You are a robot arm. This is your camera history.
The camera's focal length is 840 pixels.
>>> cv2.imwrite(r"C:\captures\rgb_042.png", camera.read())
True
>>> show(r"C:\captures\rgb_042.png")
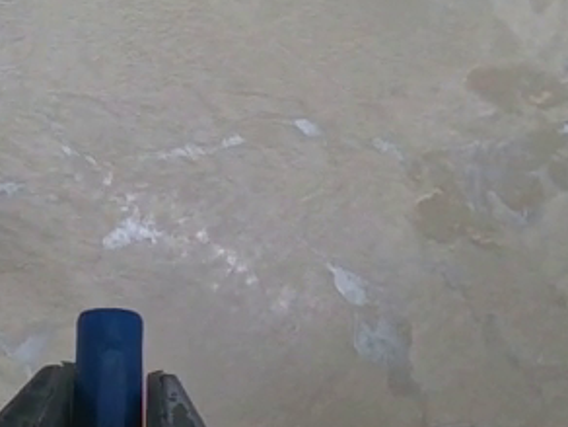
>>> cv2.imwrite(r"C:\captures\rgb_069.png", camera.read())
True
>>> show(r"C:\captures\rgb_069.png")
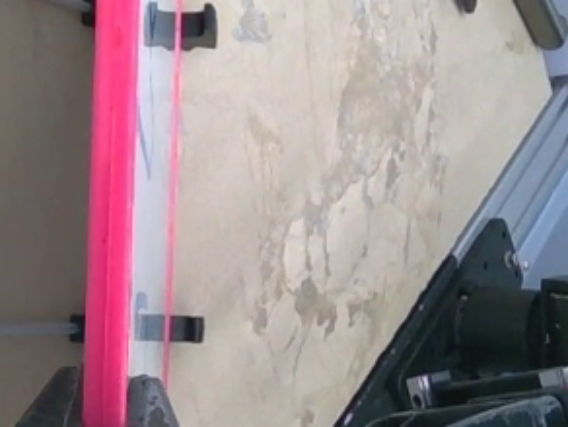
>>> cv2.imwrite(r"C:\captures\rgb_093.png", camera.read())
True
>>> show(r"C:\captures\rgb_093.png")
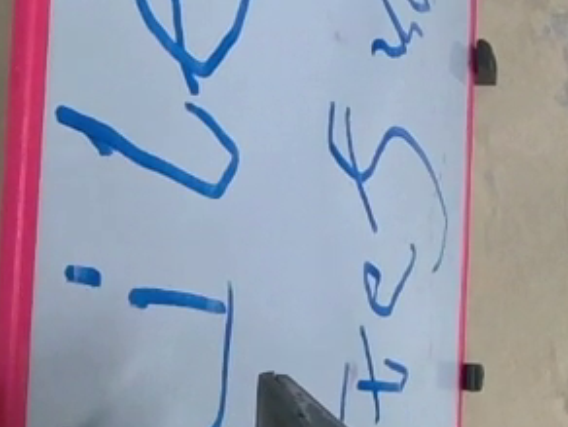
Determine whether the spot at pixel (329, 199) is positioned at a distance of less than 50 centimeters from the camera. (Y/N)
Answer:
Y.
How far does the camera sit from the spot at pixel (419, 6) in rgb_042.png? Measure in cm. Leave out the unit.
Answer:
22.0
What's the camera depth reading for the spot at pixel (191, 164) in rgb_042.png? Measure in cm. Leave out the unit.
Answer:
20.5
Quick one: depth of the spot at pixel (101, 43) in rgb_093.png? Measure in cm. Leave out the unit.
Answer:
16.5
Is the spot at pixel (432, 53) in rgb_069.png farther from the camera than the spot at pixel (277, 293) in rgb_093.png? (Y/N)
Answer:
Y.
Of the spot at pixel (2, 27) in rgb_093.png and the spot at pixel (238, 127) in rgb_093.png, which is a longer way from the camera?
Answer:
spot at pixel (2, 27) in rgb_093.png
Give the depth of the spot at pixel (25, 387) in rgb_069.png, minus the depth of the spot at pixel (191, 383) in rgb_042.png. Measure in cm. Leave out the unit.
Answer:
15.1
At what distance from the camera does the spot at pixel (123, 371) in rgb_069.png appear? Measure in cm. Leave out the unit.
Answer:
11.1
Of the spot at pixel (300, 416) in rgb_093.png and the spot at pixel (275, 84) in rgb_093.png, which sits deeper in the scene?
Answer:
spot at pixel (275, 84) in rgb_093.png
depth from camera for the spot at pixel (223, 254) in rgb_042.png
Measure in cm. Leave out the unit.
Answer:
20.9
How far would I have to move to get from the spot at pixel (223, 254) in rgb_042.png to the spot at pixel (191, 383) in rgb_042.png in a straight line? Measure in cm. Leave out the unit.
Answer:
3.4
